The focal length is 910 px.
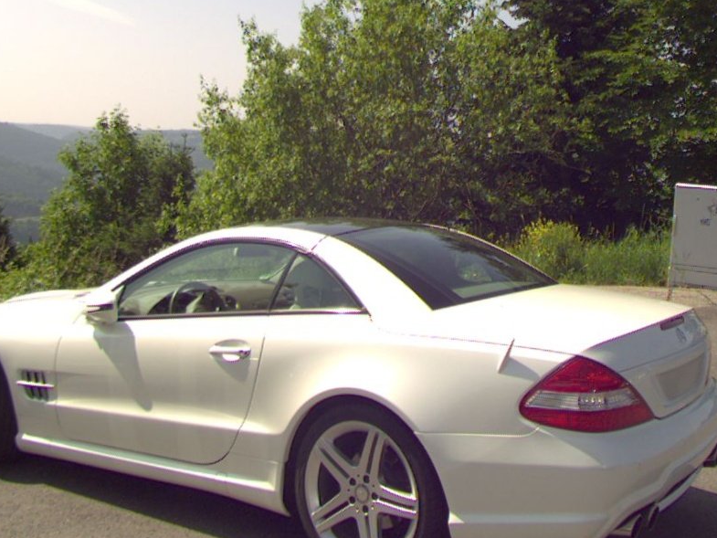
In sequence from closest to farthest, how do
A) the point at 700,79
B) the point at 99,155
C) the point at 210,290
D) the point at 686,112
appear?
the point at 210,290 → the point at 686,112 → the point at 700,79 → the point at 99,155

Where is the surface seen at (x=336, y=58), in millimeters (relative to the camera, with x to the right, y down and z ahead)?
(-457, -4137, 18214)

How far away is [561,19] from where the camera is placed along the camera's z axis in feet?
61.7

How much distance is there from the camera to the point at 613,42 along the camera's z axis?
18002 mm

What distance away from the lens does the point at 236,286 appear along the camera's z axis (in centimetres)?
510

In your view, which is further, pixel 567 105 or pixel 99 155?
pixel 99 155

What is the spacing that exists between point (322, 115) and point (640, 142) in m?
6.70

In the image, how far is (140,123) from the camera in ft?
96.3

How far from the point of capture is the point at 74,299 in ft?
15.2

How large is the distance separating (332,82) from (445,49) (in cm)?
250

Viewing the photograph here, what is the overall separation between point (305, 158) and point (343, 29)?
100 inches

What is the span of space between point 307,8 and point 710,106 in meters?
7.71

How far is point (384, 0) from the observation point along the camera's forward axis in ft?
47.6

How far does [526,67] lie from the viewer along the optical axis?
1618 cm

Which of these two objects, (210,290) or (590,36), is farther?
(590,36)

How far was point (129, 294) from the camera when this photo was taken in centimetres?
440

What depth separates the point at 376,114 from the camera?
14903 millimetres

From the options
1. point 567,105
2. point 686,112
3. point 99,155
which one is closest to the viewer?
point 686,112

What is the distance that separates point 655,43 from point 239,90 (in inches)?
342

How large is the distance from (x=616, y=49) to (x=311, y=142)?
644 centimetres

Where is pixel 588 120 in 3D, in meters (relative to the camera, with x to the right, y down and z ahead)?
(4.69, -2.93, 18.30)

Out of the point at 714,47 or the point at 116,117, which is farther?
the point at 116,117

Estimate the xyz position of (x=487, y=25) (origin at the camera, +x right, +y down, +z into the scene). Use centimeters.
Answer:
(245, -449, 1703)
